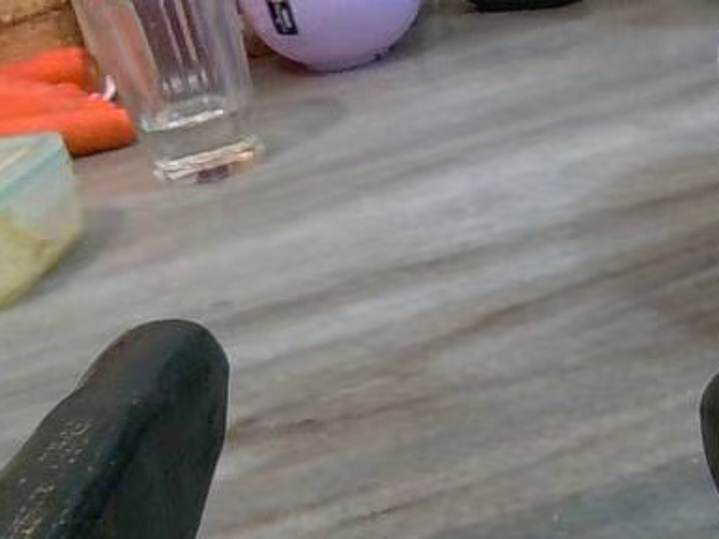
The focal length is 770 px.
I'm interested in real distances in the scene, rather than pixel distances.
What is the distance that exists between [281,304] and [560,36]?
32.9 centimetres

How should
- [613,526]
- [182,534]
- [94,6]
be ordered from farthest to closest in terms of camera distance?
[94,6] > [613,526] > [182,534]

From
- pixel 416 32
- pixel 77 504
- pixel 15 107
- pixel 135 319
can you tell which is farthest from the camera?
pixel 416 32

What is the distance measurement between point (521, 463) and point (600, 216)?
0.13 meters

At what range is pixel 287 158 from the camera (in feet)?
1.28

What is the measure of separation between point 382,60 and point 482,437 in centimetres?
39.2

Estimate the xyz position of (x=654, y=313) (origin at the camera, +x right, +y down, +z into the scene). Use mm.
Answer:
(83, 12, 209)

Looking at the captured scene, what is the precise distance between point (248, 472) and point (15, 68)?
18.81 inches

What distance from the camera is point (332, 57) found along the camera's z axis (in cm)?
51.8

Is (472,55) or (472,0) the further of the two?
(472,0)

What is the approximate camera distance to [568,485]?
0.16 m

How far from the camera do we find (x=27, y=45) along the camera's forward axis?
0.59 m

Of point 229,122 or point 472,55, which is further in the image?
point 472,55

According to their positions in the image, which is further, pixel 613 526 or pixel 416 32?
pixel 416 32

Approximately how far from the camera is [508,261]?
0.827 ft

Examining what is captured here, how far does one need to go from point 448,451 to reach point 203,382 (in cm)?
9.9

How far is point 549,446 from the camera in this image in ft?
0.56

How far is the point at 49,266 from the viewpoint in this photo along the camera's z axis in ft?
1.05

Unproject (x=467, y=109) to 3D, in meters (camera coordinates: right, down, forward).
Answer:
(0.057, -0.083, 0.405)

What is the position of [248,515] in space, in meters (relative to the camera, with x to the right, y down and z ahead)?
(-0.025, 0.056, 0.172)

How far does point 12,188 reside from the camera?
0.998 ft

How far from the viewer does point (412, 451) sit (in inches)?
7.08

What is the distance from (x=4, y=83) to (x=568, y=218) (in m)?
0.41
